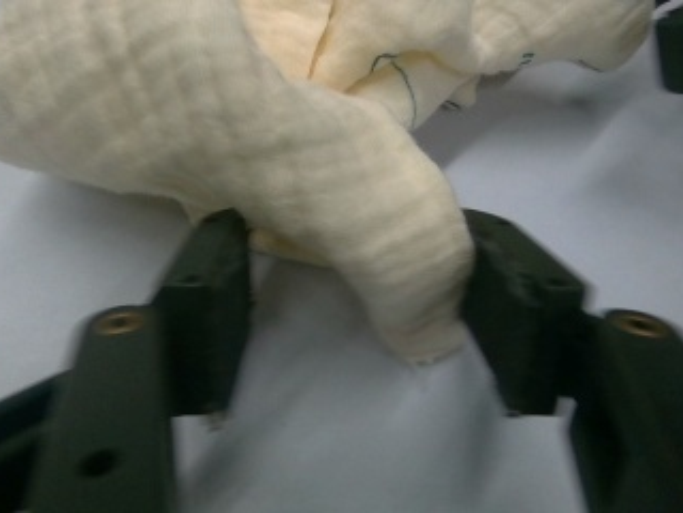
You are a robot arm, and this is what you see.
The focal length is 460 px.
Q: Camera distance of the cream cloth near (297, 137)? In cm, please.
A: 8.0 cm
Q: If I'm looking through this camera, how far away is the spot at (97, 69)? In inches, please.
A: 3.1 in
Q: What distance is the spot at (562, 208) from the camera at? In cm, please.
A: 13.7 cm
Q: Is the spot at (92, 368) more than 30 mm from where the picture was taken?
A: yep
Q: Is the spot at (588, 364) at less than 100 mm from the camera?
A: yep
